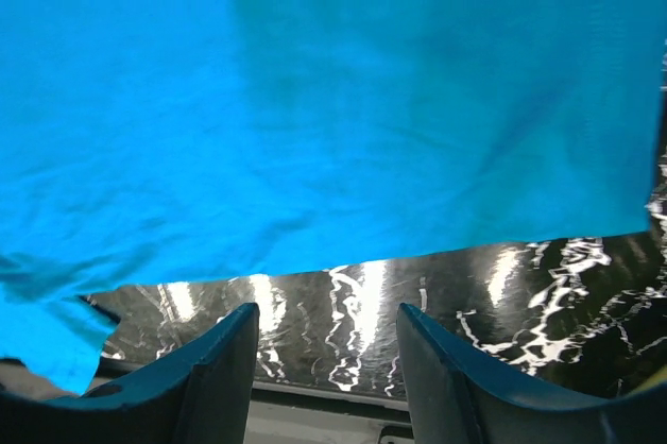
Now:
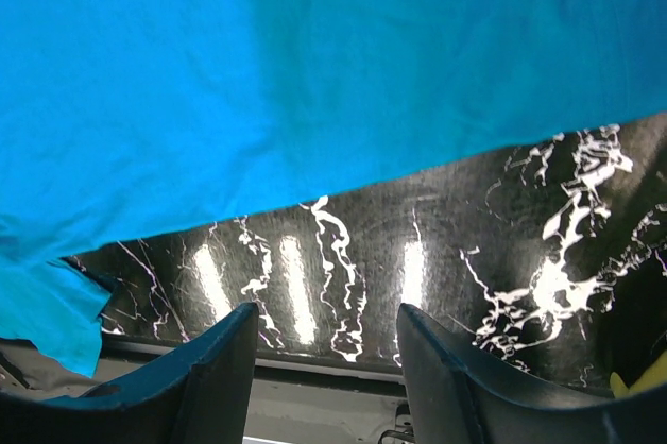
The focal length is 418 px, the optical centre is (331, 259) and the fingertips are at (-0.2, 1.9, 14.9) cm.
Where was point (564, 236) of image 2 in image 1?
[547, 306]
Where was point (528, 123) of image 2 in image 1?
[532, 227]
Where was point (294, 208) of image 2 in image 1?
[315, 272]
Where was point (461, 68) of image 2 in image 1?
[482, 183]
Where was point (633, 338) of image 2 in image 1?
[594, 382]
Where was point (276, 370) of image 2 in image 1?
[273, 393]
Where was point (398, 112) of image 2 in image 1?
[422, 209]
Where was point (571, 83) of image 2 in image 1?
[570, 203]
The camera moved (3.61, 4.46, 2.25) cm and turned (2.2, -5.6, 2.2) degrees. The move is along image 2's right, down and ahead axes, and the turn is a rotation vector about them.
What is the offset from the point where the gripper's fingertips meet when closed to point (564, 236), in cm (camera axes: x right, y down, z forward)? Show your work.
Same point in image 1: (547, 306)
Lens distortion: small
Corrected for the turn = (547, 306) rotated by (-2.2, 5.6, -2.2) degrees = (605, 316)
Shift in y = 316 - 236 = 80 px
Pixels from centre = 316 - 259 = 57 px
Depth = (focal length * move down - pixels from centre * move ahead) / shift = (418 * 4.46 - 57 * 2.25) / 80 = (1864.28 - 128.25) / 80 = 1736.03 / 80 = 21.7 cm
Right of the camera: about 12.3 cm
Down from the camera: about -1.2 cm
Offset = (right, down, depth) - fingertips = (12.3, -1.2, 21.7) - (-0.2, 1.9, 14.9) = (12.5, -3.1, 6.8) cm
Would the fingertips close on that exact spot? no
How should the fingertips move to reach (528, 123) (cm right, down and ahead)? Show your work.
Same point in image 1: (532, 227)
Lens distortion: small
Corrected for the turn = (532, 227) rotated by (-2.2, 5.6, -2.2) degrees = (583, 233)
Shift in y = 233 - 123 = 110 px
Pixels from centre = 233 - 259 = -26 px
Depth = (focal length * move down - pixels from centre * move ahead) / shift = (418 * 4.46 - (-26) * 2.25) / 110 = (1864.28 - (-58.5)) / 110 = 1922.78 / 110 = 17.5 cm
Right of the camera: about 8.4 cm
Down from the camera: about -5.8 cm
Offset = (right, down, depth) - fingertips = (8.4, -5.8, 17.5) - (-0.2, 1.9, 14.9) = (8.6, -7.7, 2.6) cm
Would the fingertips close on that exact spot? no
